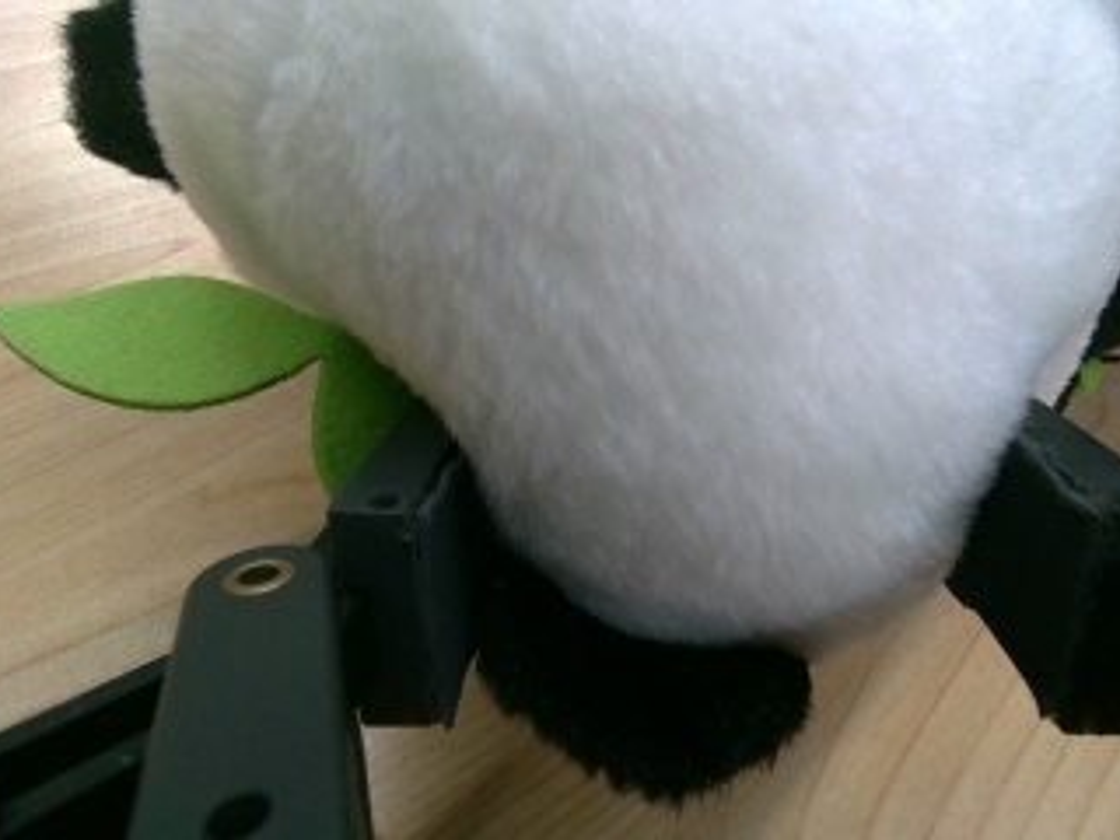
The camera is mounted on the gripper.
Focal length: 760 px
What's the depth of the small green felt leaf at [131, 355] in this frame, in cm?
12.7 cm

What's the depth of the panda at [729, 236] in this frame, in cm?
6.3 cm

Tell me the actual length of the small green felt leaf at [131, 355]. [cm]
5.6 cm

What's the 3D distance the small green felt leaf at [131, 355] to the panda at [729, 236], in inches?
4.5 in

